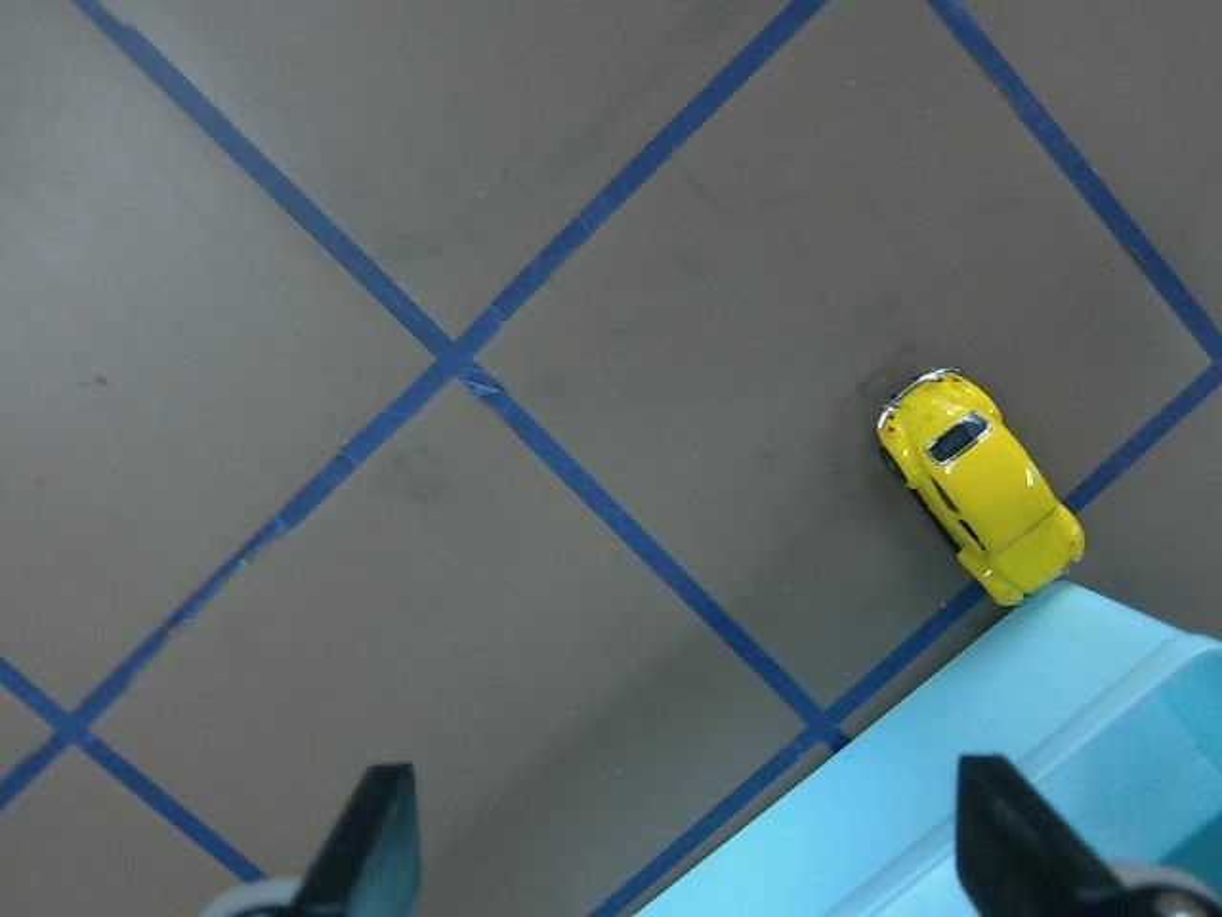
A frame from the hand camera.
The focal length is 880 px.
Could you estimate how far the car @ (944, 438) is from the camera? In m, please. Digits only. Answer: 0.354
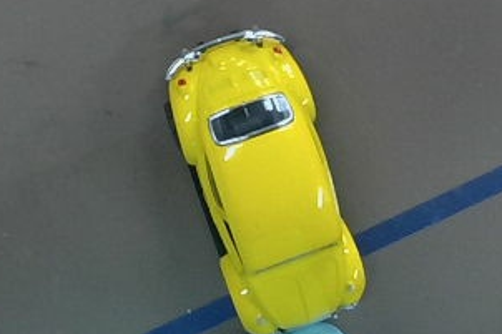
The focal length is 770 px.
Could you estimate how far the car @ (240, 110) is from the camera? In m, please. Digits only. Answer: 0.239
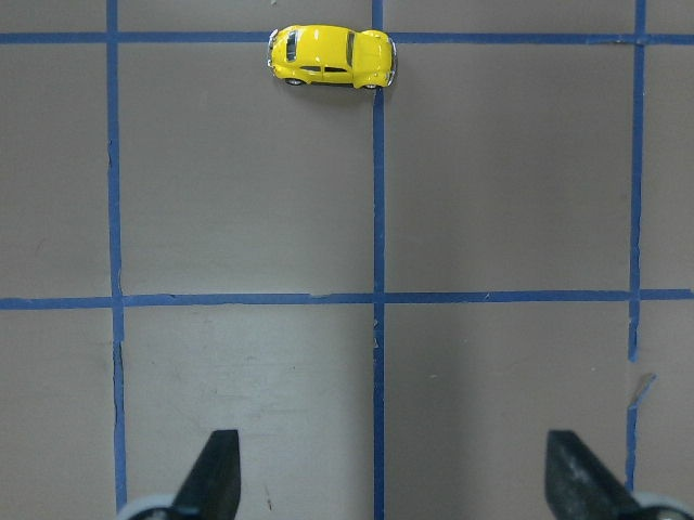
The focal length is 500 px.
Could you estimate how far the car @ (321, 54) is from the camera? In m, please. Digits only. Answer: 0.421
